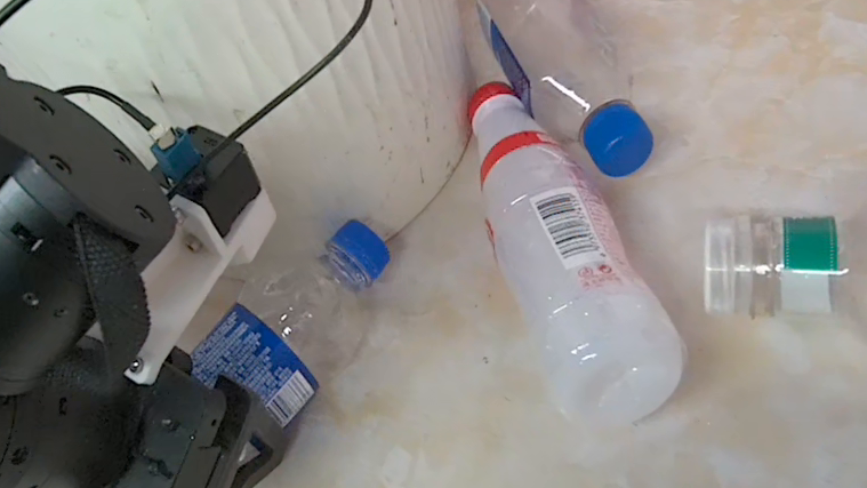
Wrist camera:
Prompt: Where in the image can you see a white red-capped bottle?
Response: [580, 274]

